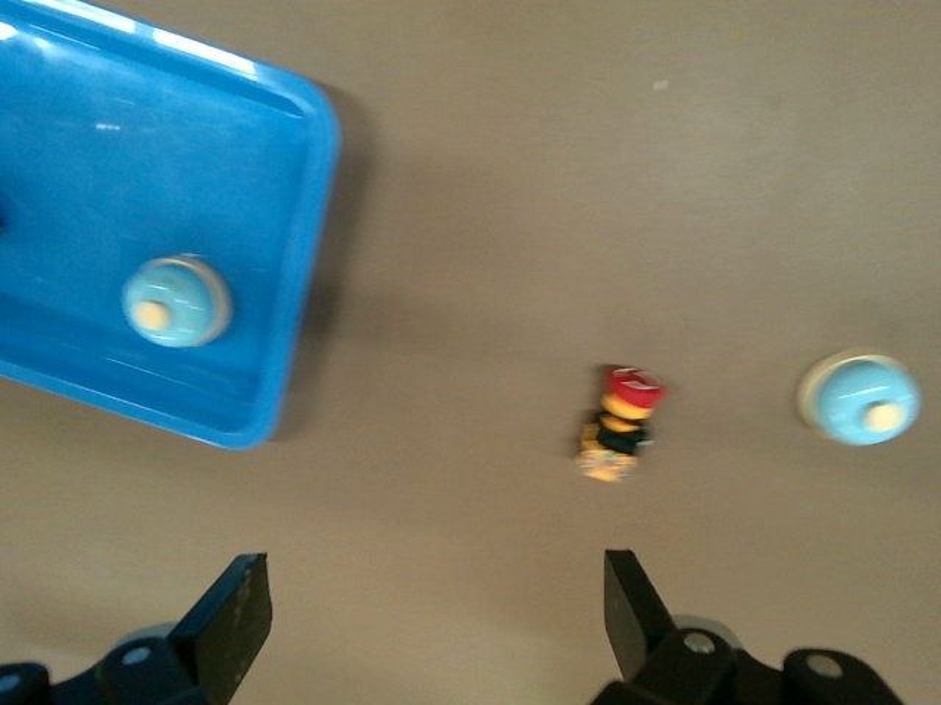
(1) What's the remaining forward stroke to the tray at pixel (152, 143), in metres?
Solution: It's 0.238 metres.
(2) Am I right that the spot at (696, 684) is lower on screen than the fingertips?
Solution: Yes.
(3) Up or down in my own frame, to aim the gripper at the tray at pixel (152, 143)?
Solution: Go up.
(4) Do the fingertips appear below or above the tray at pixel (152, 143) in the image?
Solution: The fingertips appear below the tray at pixel (152, 143) in the image.
